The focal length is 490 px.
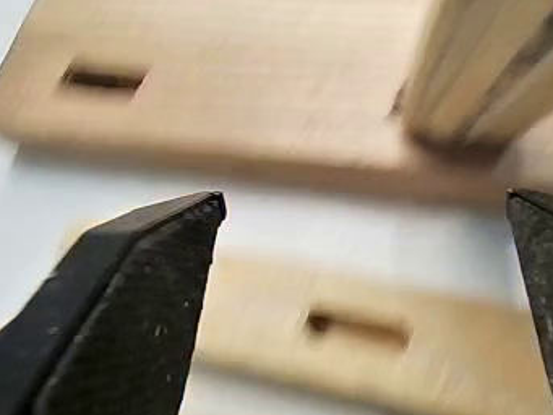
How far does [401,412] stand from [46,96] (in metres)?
0.179

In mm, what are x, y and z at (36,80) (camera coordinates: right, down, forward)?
(-98, -53, 216)

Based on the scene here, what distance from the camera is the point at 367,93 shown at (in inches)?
6.68

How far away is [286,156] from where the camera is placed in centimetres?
17.2

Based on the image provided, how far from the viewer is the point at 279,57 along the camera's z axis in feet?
0.609

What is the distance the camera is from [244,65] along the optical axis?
189 mm

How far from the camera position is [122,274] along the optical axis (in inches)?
2.66

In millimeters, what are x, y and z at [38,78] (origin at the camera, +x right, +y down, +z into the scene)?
(-97, -54, 216)

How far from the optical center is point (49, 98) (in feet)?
0.691

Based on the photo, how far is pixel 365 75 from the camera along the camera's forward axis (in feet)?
0.566

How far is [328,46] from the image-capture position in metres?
0.182

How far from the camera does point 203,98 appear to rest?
0.620 feet

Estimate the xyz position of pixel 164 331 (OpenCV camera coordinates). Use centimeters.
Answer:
(-1.6, 1.8, 7.8)
